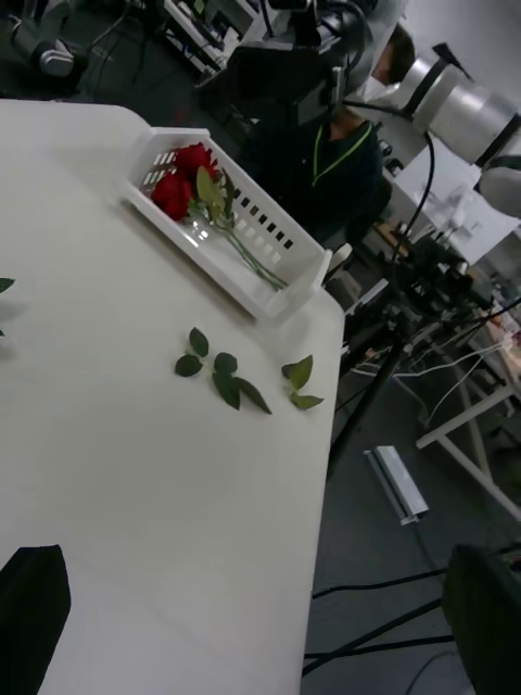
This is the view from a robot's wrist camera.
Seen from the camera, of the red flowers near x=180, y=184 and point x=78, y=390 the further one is the red flowers near x=180, y=184.
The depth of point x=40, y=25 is 75.8 inches.
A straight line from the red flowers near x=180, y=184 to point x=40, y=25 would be 74.1 inches long.
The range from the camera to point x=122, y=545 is 13.7 inches.
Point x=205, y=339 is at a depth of 23.6 inches.
